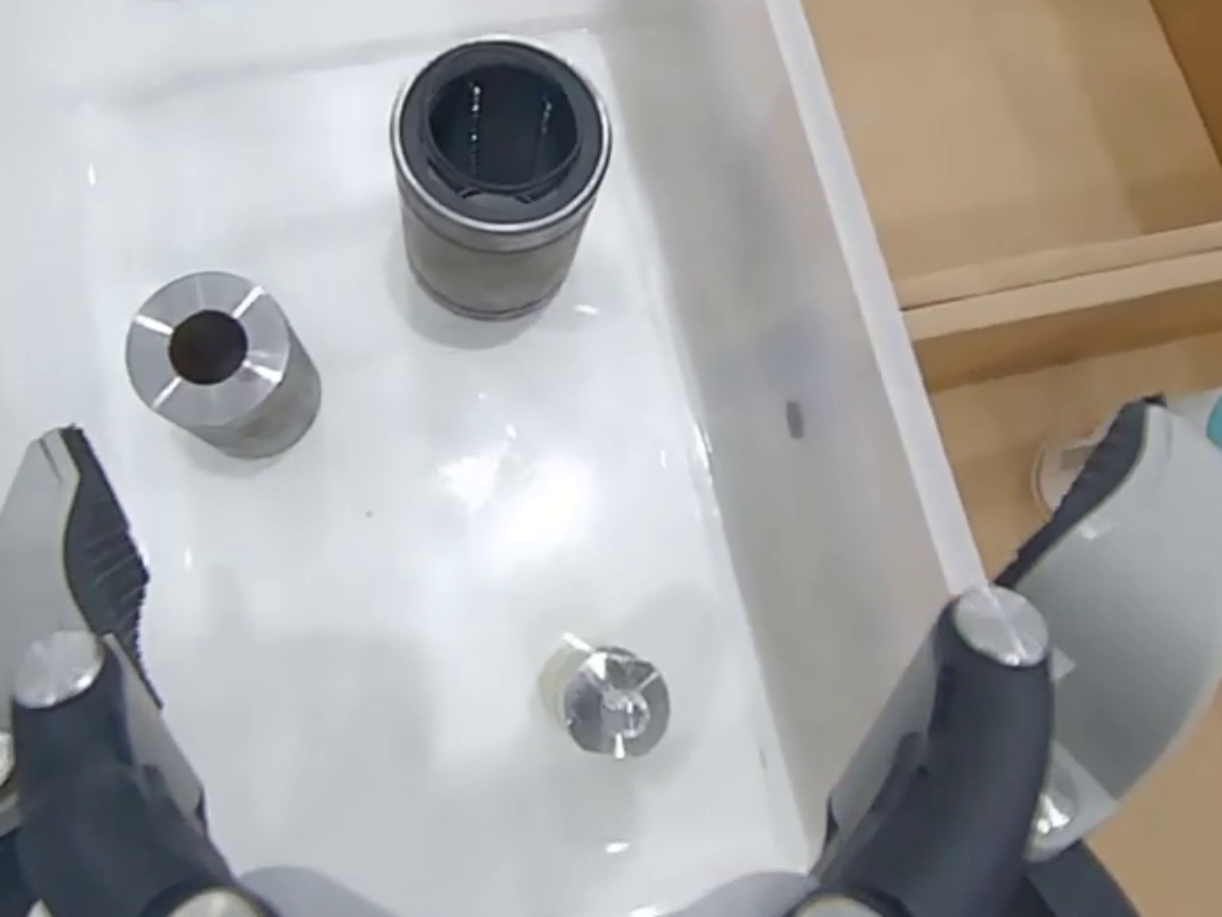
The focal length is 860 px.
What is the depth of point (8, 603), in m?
0.094
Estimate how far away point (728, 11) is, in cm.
20.2
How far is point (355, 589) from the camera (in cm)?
24.0
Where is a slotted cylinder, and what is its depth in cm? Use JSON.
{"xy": [223, 366], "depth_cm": 21.0}
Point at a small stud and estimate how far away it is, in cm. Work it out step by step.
Location: (609, 696)
Edges: (592, 754), (617, 646)
Span in the image = √((617 − 592)² + (754 − 646)²) = 111 px
Physical span ≈ 2.5 cm
Distance from the camera = focal length × physical span / span in the image = 860 × 2.5 / 111 = 19.4 cm
